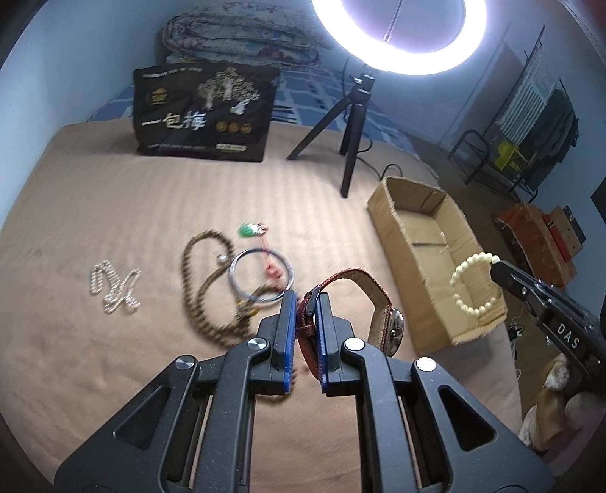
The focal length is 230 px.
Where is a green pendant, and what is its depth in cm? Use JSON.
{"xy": [248, 230], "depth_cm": 28.6}
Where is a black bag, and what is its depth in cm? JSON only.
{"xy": [205, 114], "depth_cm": 30.6}
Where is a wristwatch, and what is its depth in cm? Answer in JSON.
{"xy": [373, 300], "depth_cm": 13.8}
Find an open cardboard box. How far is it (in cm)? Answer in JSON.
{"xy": [383, 212], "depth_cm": 32.3}
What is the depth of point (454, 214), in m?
0.367
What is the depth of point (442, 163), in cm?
157.3
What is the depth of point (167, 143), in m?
0.321
